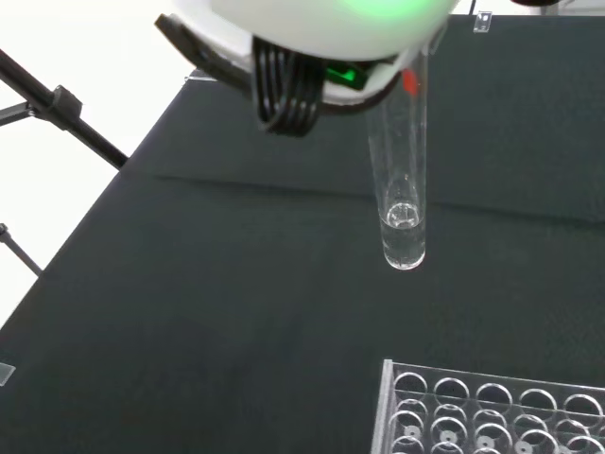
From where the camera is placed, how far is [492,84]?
0.642 metres

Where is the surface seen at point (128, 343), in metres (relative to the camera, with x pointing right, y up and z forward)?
(-0.148, -0.097, 0.487)

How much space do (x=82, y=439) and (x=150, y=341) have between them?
8.8cm

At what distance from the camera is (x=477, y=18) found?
73.7 centimetres

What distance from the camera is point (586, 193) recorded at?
518 millimetres

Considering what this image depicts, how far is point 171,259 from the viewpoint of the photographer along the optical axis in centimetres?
54.3

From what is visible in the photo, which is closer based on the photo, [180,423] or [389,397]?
[389,397]

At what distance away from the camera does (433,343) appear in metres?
0.443

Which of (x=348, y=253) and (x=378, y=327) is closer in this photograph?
(x=378, y=327)

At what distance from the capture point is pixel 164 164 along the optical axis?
0.640 metres

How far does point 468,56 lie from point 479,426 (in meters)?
0.452

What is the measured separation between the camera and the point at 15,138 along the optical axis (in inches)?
36.16

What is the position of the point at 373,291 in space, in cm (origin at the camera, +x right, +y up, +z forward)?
(5.7, -5.4, 48.3)

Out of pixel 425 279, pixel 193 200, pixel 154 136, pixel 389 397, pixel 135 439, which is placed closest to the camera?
pixel 389 397

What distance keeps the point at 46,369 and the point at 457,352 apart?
332 mm

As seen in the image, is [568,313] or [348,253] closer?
[568,313]

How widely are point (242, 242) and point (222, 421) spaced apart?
17.3 cm

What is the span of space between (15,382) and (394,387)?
31.1 centimetres

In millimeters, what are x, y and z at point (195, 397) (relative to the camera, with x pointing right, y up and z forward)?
(-84, -130, 444)

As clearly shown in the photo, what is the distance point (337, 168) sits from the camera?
59.1cm

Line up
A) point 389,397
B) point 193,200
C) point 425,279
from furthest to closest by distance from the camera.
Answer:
point 193,200 > point 425,279 > point 389,397

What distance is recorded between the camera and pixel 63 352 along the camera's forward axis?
0.491 m

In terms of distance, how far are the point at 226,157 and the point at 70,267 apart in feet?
0.638
